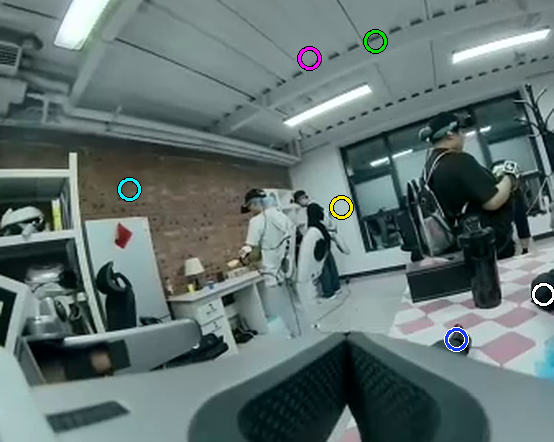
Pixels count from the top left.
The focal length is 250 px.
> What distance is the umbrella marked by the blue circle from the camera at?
0.32 m
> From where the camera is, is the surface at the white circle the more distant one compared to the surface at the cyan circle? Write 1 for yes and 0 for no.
0
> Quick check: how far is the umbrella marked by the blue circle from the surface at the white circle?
0.23 m
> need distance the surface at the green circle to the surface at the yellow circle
3.09 m
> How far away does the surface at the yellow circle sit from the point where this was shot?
4.73 m
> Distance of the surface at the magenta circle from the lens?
2.47 m
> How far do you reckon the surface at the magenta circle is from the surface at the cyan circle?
2.45 m
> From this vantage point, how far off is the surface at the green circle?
2.16 m
